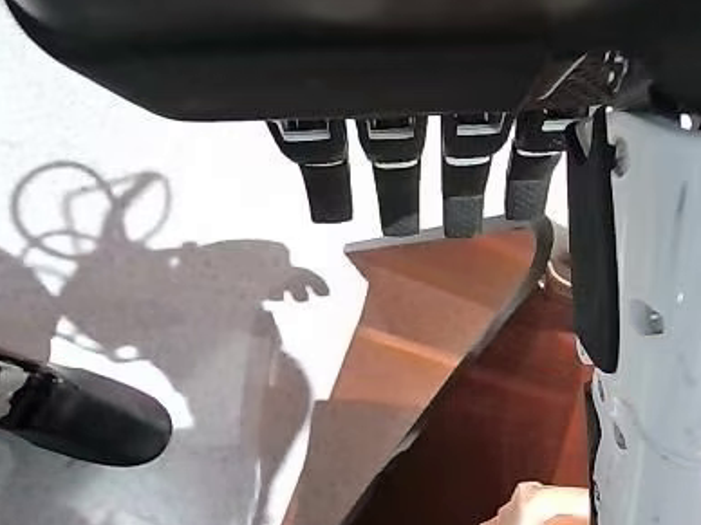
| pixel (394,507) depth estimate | 34 cm. |
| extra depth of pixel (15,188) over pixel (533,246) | 27 cm. |
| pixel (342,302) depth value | 60 cm. |
